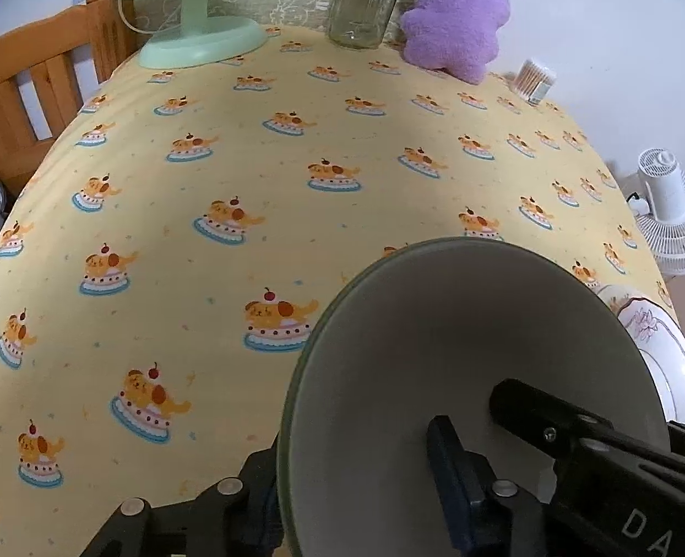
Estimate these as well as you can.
the yellow cartoon tablecloth at pixel (253, 181) depth (inches)	8.8
